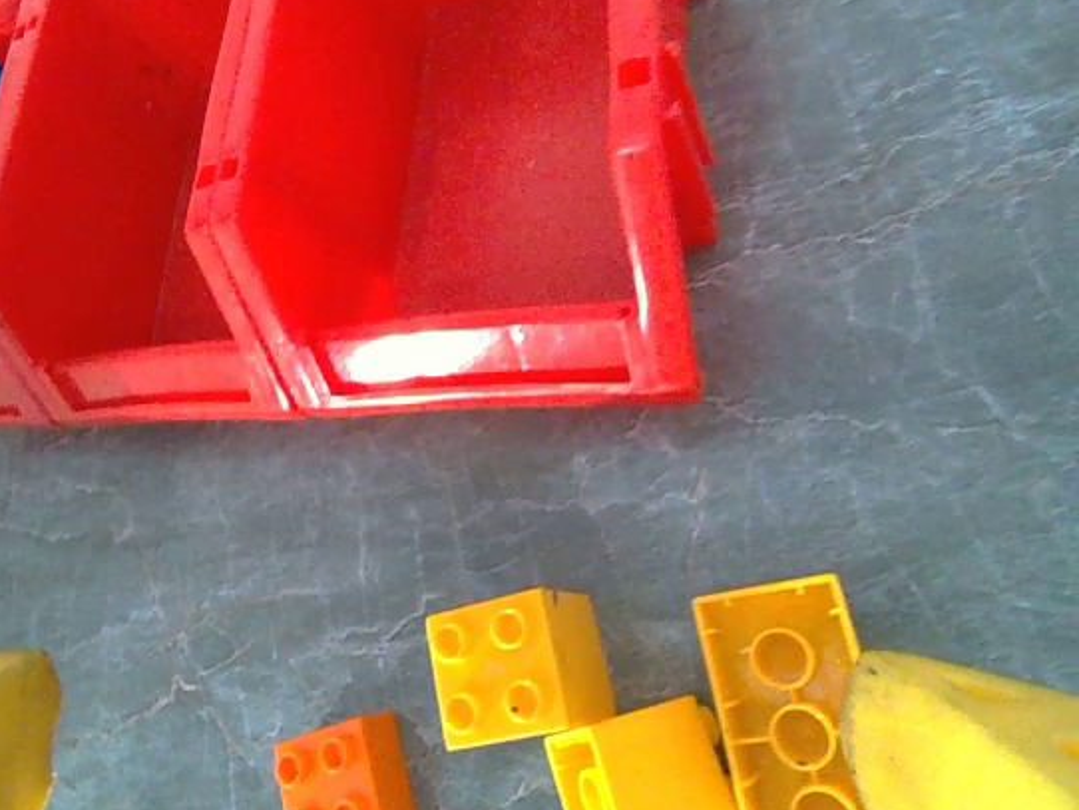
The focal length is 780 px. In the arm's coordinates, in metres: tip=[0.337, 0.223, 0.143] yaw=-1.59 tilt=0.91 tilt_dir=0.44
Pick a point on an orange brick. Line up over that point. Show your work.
Orange brick: pixel (343, 773)
Spot straight below the gripper: (699, 676)
Error right in the image ≈ -0.095 m
Error up in the image ≈ -0.026 m
Image right, in the arm's axes = (cos(yaw), sin(yaw)) = (cos(-1.59), sin(-1.59)) = (-0.019, -1.000)
Image up, in the arm's axes = (-sin(yaw), cos(yaw)) = (1.000, -0.019)
Move = error right × image right + error up × image up = -0.095 × (-0.019, -1.000) + (-0.026) × (1.000, -0.019) = (-0.024, 0.095) m
Target = tip + move = (0.337, 0.223) + (-0.024, 0.095) = (0.313, 0.318) m
Distance to move = √((-0.024)² + 0.095²) = 0.098 m
Lined up already (within 0.02 m)? 0.098 ≥ 0.02, so no
